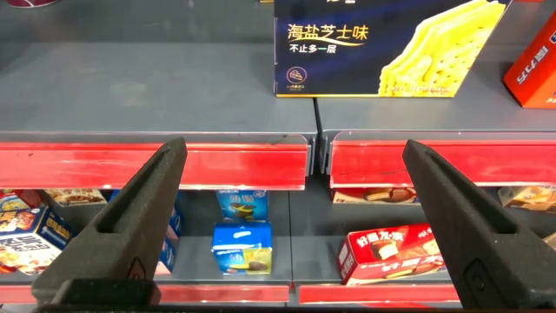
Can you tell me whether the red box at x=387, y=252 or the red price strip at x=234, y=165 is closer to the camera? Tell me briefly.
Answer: The red price strip is closer.
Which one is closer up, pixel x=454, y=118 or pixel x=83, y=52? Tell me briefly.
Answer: Pixel x=454, y=118 is closer to the camera.
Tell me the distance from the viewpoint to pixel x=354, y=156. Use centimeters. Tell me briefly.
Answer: 22.7 cm.
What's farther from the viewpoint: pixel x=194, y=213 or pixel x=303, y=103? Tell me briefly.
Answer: That's pixel x=194, y=213.
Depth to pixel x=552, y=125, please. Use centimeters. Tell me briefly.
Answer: I'd estimate 23.1 cm.
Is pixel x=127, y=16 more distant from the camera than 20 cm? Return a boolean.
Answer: true
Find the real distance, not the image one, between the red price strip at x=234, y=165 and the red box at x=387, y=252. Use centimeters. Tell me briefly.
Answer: Close to 36.8 cm.
